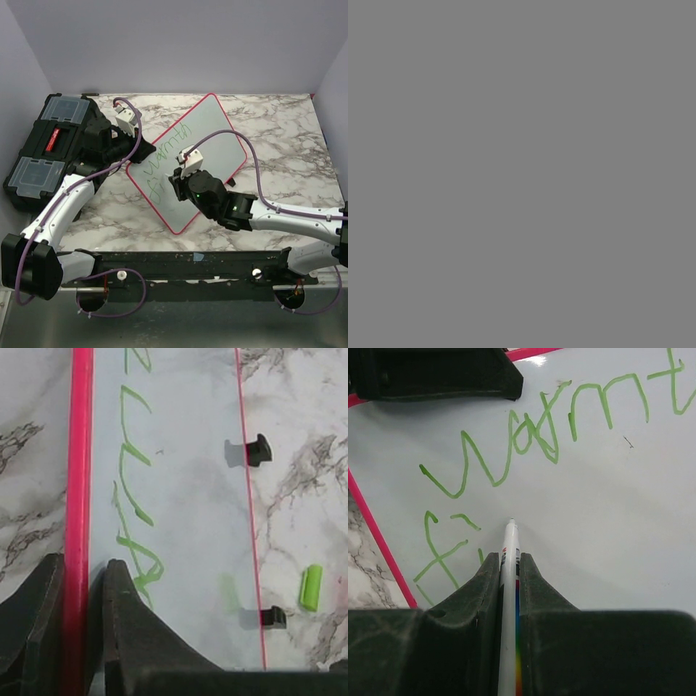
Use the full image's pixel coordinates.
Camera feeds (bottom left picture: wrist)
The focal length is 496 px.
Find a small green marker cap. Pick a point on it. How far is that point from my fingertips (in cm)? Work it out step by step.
Where the fingertips would meet: pixel (80, 574), depth ≈ 14.9 cm
Small green marker cap: pixel (309, 587), depth ≈ 43.1 cm
Ahead = object depth - fingertip depth = 43.1 - 14.9 = 28.2 cm
Right of the fingertips ≈ 18.9 cm
Down from the fingertips ≈ 4.7 cm
Straight-line distance = √(ahead² + right² + down²) = √(28.2² + 18.9² + 4.7²) = 34.3 cm
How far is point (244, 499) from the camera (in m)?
0.390
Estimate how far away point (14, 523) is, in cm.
37.3
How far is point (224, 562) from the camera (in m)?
0.299
